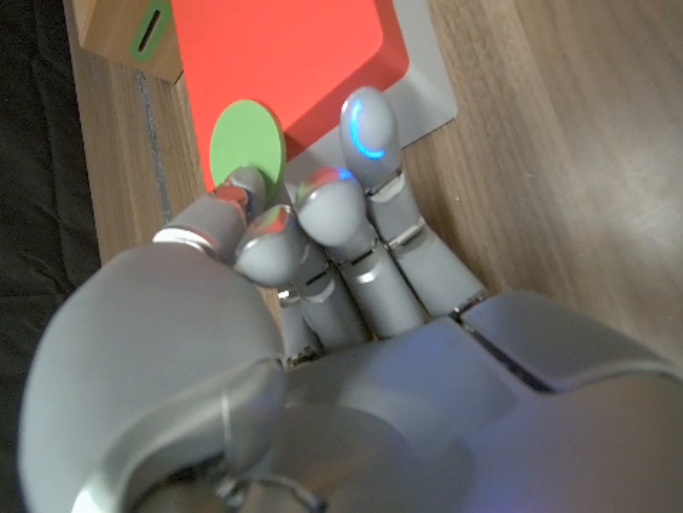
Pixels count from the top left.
* **camera depth of the spot at pixel (493, 232):** 16.4 cm
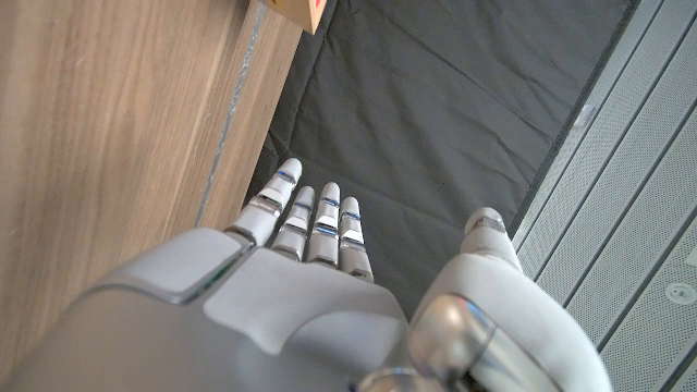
* **camera depth of the spot at pixel (452, 27):** 64.1 cm
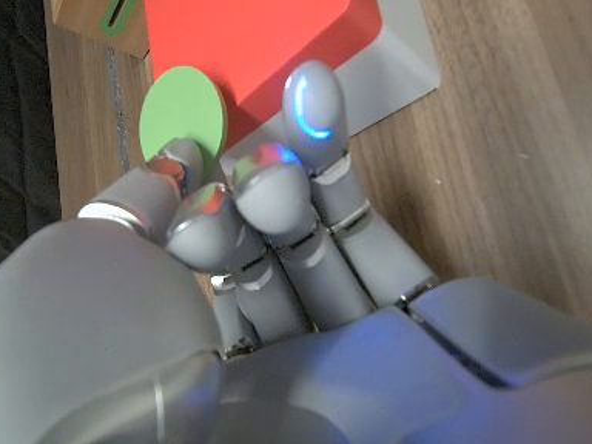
* **camera depth of the spot at pixel (517, 198):** 15.4 cm
